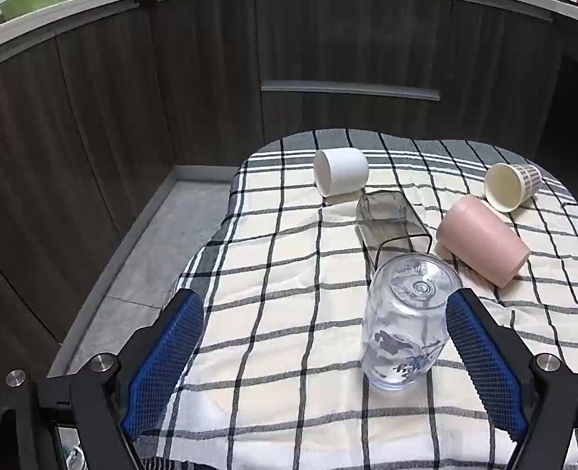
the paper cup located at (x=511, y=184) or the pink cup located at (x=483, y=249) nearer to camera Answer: The pink cup.
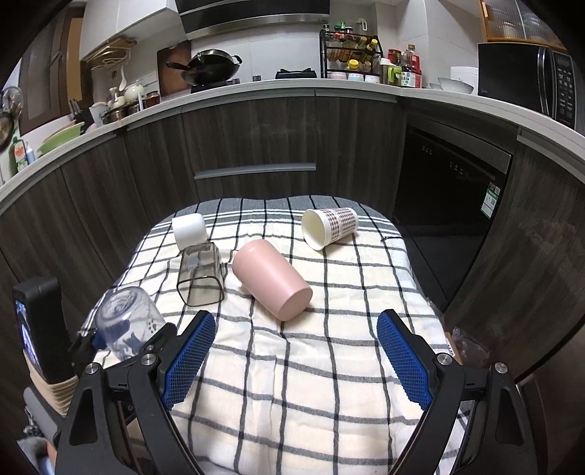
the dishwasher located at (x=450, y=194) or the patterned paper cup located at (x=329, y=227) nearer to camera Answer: The patterned paper cup.
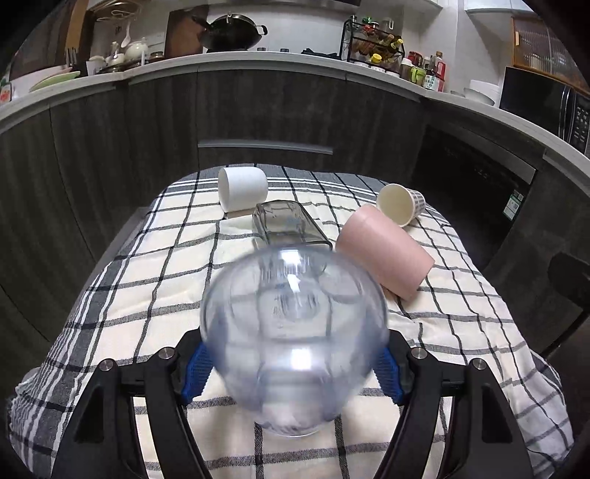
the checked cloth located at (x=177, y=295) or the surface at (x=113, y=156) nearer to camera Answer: The checked cloth located at (x=177, y=295).
